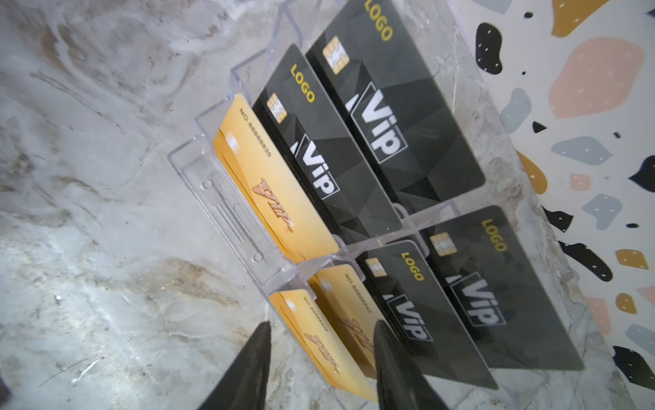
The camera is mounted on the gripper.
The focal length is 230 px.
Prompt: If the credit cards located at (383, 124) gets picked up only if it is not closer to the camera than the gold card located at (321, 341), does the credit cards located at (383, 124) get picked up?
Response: no

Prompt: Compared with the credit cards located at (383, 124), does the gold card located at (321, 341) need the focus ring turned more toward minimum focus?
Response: no

